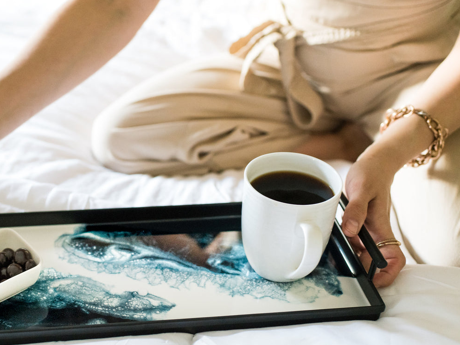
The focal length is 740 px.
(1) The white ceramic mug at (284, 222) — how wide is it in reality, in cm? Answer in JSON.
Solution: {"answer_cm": 8.2}
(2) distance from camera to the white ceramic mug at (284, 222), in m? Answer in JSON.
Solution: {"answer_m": 0.649}
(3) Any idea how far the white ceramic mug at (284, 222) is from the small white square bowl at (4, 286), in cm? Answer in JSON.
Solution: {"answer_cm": 25.7}
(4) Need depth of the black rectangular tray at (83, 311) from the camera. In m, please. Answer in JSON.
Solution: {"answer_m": 0.672}
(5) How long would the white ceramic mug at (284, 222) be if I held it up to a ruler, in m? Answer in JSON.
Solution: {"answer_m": 0.115}
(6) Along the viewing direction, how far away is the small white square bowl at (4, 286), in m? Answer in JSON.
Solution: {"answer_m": 0.667}
